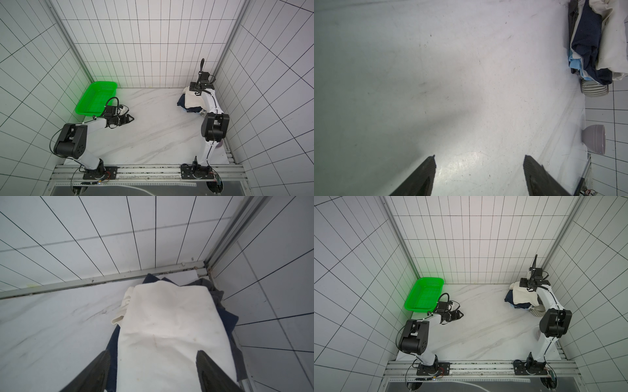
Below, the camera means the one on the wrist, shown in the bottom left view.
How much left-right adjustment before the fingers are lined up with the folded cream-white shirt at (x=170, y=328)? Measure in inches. 1.3 in right
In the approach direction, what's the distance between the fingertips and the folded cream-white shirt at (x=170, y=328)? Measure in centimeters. 9.0 cm
